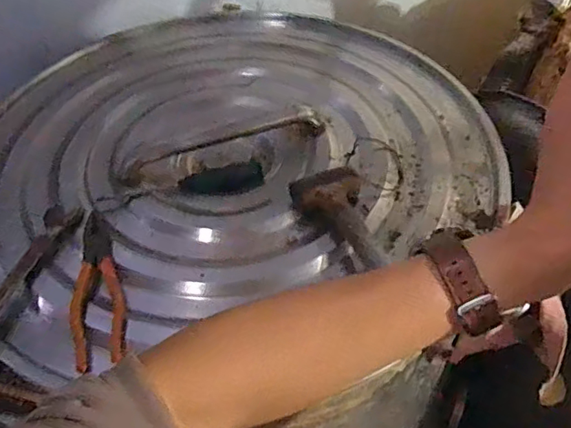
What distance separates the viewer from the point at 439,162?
665 mm

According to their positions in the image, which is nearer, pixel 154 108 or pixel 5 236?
pixel 5 236

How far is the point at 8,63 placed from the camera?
0.818 meters

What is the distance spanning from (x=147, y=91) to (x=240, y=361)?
22.06 inches

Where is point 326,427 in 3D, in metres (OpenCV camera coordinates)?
(0.042, 0.220, 0.531)

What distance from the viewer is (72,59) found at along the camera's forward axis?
80.3 cm

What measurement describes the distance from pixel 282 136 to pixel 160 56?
0.274 m

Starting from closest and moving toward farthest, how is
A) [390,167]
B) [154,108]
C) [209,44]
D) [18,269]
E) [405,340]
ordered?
1. [405,340]
2. [18,269]
3. [390,167]
4. [154,108]
5. [209,44]

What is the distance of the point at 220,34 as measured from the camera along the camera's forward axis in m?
0.850

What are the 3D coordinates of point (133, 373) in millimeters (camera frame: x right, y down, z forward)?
(-87, 91, 292)

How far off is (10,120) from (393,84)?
0.551 meters

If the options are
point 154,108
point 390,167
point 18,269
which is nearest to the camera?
point 18,269

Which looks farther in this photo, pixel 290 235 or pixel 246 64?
pixel 246 64

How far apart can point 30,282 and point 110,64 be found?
398mm

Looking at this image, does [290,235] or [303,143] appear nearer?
[290,235]

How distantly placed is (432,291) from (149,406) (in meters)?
0.173

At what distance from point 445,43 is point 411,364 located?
2.389ft

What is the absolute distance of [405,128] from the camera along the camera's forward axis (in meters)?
0.704

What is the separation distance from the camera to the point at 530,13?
782 millimetres

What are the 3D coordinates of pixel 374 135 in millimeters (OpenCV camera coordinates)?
(119, -106, 691)

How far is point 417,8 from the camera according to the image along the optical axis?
39.32 inches

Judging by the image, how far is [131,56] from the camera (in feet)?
2.662

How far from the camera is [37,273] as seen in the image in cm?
54.4
